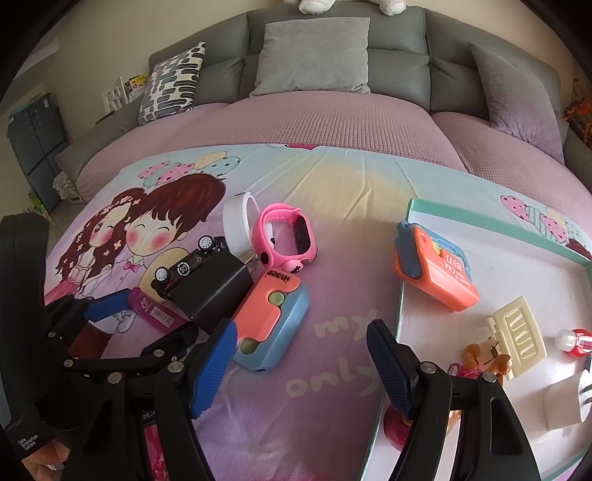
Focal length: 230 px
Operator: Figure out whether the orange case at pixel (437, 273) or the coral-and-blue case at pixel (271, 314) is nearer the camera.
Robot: In the depth comparison of the coral-and-blue case at pixel (271, 314) and the orange case at pixel (437, 273), the closer one is the orange case.
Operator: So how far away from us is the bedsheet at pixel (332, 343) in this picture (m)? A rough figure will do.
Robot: The bedsheet at pixel (332, 343) lies at roughly 0.14 m from the camera.
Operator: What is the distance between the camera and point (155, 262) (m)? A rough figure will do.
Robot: Looking through the camera, point (155, 262) is about 0.20 m away.
